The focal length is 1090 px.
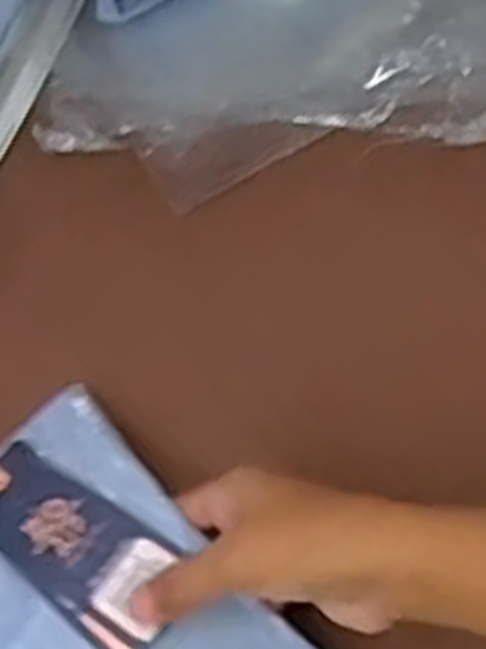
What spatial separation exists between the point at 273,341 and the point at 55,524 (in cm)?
16.1

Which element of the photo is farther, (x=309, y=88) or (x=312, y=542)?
(x=309, y=88)

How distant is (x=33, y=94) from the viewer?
64.1 cm

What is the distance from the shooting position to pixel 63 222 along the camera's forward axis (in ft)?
2.011

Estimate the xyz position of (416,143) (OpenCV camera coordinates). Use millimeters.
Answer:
(99, -103, 612)

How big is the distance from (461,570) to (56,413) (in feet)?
0.734

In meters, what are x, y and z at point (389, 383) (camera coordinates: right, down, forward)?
(0.082, 0.033, 0.611)

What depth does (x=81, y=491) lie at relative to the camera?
517 millimetres

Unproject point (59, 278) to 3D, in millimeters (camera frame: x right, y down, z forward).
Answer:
(-101, -26, 606)

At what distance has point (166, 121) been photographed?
2.071 feet

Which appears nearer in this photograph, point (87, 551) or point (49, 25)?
point (87, 551)

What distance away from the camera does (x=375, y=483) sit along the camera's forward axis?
0.602 meters

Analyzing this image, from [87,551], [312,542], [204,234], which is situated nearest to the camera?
[312,542]

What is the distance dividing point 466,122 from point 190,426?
0.227 m

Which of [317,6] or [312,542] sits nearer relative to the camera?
[312,542]

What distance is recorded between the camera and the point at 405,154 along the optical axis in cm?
61.5

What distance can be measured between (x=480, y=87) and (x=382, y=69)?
59 millimetres

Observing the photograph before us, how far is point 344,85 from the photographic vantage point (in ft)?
2.072

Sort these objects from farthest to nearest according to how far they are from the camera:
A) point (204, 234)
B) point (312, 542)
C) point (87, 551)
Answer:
point (204, 234)
point (87, 551)
point (312, 542)

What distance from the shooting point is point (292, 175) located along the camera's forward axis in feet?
2.000

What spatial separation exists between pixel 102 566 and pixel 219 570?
77 millimetres

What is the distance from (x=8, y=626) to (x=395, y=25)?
1.301ft

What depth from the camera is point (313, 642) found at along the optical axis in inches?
18.86
